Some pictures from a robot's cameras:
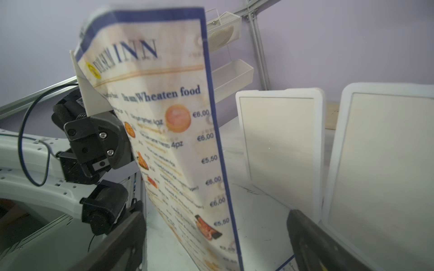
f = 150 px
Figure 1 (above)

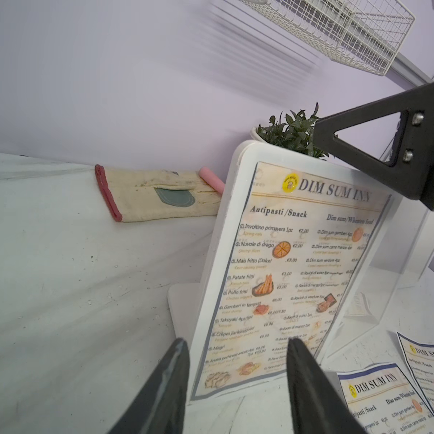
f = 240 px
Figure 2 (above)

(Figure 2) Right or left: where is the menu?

right

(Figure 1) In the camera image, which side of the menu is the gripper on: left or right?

right

